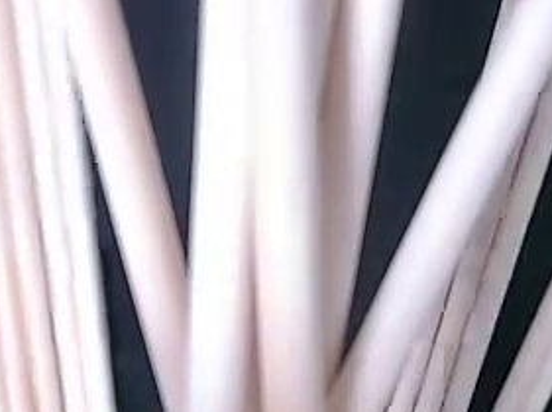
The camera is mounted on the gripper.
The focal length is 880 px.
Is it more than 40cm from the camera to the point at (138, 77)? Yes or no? No
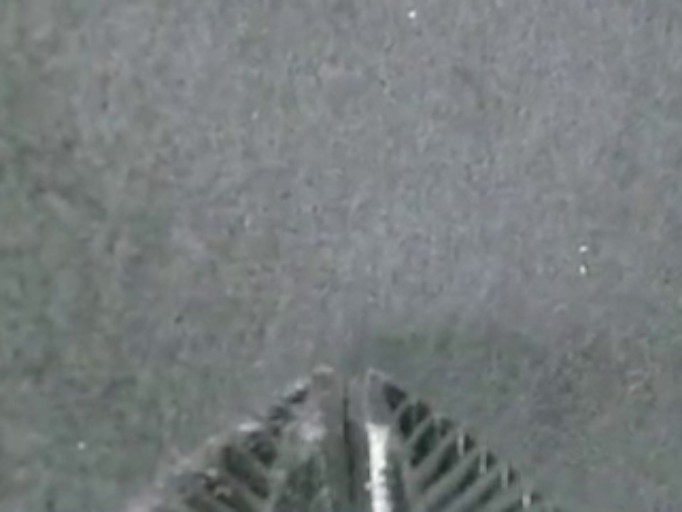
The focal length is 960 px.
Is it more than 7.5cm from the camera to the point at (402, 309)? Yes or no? Yes
